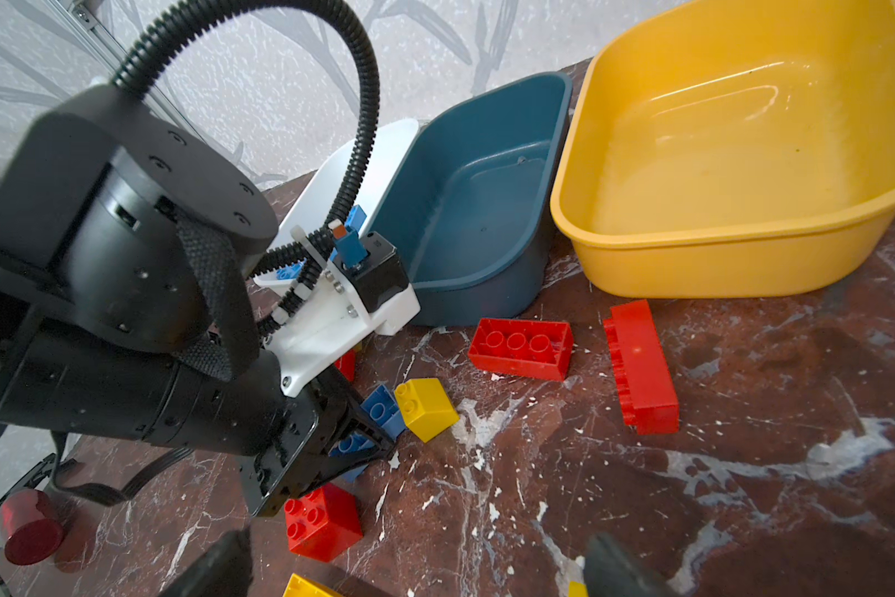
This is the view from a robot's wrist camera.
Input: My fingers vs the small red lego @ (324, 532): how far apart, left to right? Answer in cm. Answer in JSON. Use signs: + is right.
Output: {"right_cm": -5.7}
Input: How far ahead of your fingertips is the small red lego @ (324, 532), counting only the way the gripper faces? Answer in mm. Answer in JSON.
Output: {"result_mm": 96}
